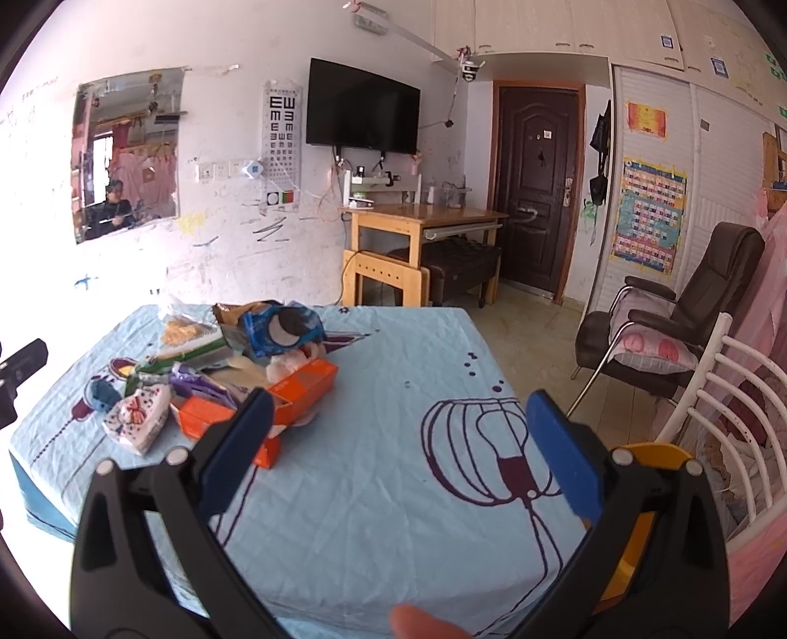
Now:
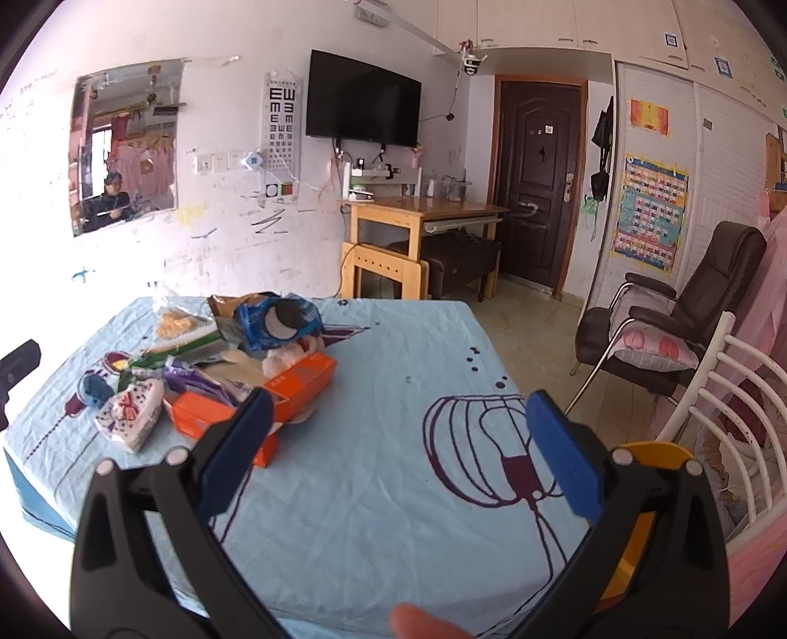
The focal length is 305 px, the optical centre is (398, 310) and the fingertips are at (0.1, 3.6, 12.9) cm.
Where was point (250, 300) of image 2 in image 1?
[253, 308]
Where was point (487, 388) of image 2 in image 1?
[484, 391]
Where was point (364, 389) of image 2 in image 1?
[364, 393]
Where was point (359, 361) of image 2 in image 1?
[360, 366]
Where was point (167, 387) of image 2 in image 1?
[174, 392]
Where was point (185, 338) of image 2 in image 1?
[190, 345]
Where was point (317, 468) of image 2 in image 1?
[318, 468]
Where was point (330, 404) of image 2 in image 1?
[331, 407]
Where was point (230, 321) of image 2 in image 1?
[235, 329]
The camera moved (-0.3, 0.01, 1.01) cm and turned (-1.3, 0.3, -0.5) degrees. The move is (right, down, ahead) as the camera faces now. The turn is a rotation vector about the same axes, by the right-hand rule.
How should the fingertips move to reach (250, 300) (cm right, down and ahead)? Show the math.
In image 1: (253, 308)
Lens distortion: small
With the camera's turn undone = (253, 308) rotated by (1.3, -0.3, 0.5) degrees = (251, 300)
Shift in x = 251 - 250 = 1 px, too small to triangulate
Depth: about 29.7 cm
Right of the camera: about -15.8 cm
Down from the camera: about -1.0 cm
From the fingertips = (right, down, depth) - fingertips = (-15.8, -1.0, 29.7) - (0.1, 3.6, 12.9) = (-15.9, -4.6, 16.8) cm
Between the fingers? no
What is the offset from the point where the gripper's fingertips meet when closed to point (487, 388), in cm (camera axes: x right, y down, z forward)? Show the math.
In image 1: (484, 391)
Lens distortion: small
With the camera's turn undone = (484, 391) rotated by (1.3, -0.3, 0.5) degrees = (481, 384)
Shift in x = 481 - 487 = -6 px, too small to triangulate
Depth: about 28.1 cm
Right of the camera: about 8.6 cm
Down from the camera: about 7.6 cm
From the fingertips = (right, down, depth) - fingertips = (8.6, 7.6, 28.1) - (0.1, 3.6, 12.9) = (8.5, 4.0, 15.2) cm
Between the fingers? no
